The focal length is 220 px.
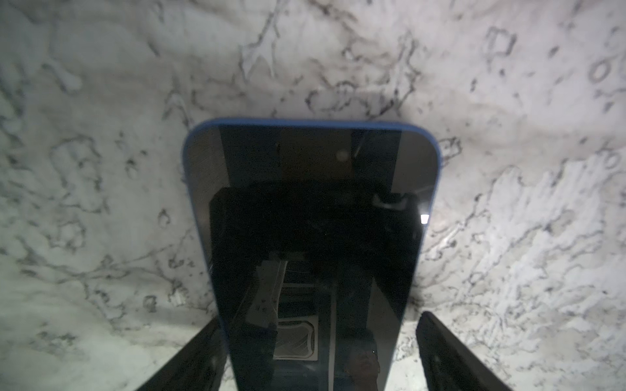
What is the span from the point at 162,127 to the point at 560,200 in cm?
13.6

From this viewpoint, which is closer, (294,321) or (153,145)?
(153,145)

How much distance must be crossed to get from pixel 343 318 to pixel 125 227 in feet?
0.285

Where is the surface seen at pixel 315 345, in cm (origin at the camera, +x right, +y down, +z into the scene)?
(-0.3, 5.9, 9.5)

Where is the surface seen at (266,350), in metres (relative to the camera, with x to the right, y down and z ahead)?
(-0.024, 0.061, 0.095)

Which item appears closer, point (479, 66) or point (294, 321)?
point (479, 66)

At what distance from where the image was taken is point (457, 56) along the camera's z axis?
0.060 m

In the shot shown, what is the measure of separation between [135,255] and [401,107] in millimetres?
104

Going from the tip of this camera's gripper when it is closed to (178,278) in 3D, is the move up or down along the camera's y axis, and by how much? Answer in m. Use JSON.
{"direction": "up", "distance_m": 0.022}

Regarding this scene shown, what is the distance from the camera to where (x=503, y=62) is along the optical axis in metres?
0.061

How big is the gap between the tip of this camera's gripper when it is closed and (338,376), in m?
0.030

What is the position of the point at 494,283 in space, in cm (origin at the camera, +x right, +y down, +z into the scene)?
(7.4, 3.3, 9.4)

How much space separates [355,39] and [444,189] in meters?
0.052

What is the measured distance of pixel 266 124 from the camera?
0.062 meters

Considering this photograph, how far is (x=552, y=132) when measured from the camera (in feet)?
0.228

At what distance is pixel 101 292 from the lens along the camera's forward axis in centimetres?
8.7

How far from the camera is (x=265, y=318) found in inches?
3.47

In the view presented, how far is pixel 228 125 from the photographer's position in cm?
6.2

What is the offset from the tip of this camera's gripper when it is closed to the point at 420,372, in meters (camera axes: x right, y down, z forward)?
(0.053, 0.035, 0.022)

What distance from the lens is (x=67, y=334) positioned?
0.095 m

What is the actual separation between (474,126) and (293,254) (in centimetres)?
7.0

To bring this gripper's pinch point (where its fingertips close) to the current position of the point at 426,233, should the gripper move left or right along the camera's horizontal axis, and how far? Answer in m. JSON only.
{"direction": "right", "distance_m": 0.040}

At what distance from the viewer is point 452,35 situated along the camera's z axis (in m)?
0.058
